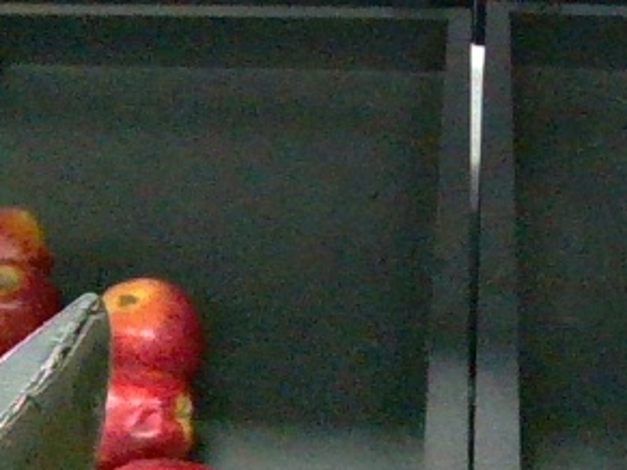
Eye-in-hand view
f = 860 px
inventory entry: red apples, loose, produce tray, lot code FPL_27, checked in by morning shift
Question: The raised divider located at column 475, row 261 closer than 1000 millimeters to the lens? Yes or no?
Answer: yes

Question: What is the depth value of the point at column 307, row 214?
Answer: approx. 772 millimeters

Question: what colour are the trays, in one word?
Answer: black

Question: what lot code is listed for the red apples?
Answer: the lot code for the red apples is FPL_27.

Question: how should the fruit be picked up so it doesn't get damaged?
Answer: gently, with a light grip

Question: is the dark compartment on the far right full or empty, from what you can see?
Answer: looks empty

